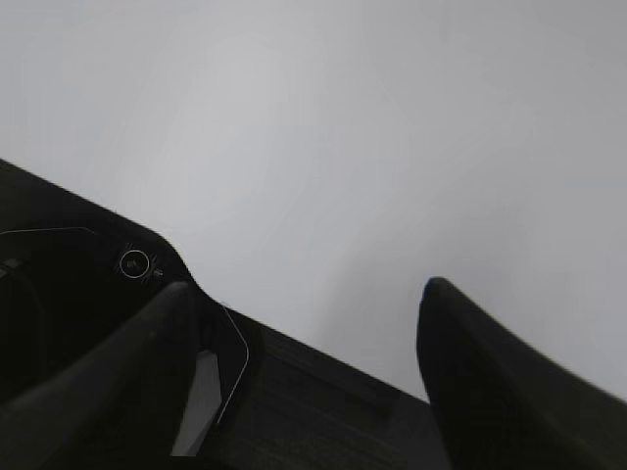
what is distance of point (283, 26) to the camera
Use millimetres.
318 millimeters
Work out how far point (283, 26) is from point (6, 187). Use millimetres.
852 millimeters
Can you tell how far point (601, 333) is from the camera, in millimetres?
321 millimeters
